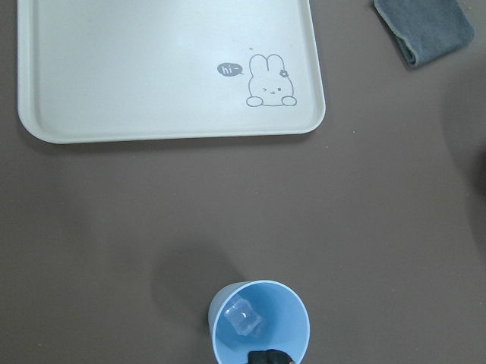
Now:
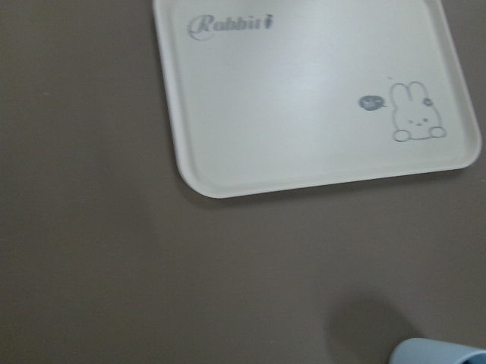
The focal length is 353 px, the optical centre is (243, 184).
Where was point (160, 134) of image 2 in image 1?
[4, 77]
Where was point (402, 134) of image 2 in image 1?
[255, 100]
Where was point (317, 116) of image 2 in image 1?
[172, 75]
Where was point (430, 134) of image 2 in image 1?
[281, 102]
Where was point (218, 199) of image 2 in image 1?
[57, 145]
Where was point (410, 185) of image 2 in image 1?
[258, 147]
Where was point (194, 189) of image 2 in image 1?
[32, 133]
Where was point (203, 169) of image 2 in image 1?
[47, 115]
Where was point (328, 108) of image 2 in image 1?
[184, 69]
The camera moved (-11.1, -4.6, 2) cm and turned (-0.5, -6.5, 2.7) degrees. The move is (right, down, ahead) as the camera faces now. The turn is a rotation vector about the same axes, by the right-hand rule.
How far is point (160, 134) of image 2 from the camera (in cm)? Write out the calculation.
Match in image 1: (4, 77)
Lens distortion: small
Without the rotation = (4, 77) rotated by (0.5, 6.5, -2.7) degrees = (54, 91)
Shift in x = 54 - 160 = -106 px
Pixels from centre = 54 - 243 = -189 px
Depth = (focal length * move right - pixels from centre * move ahead) / shift = (353 * (-11.1) - (-189) * 2) / (-106) = (-3918.3 - (-378)) / (-106) = -3540.3 / (-106) = 33.4 cm
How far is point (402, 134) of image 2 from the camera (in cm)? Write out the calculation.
Match in image 1: (255, 100)
Lens distortion: small
Without the rotation = (255, 100) rotated by (0.5, 6.5, -2.7) degrees = (291, 94)
Shift in x = 291 - 402 = -111 px
Pixels from centre = 291 - 243 = 48 px
Depth = (focal length * move right - pixels from centre * move ahead) / shift = (353 * (-11.1) - 48 * 2) / (-111) = (-3918.3 - 96) / (-111) = -4014.3 / (-111) = 36.2 cm
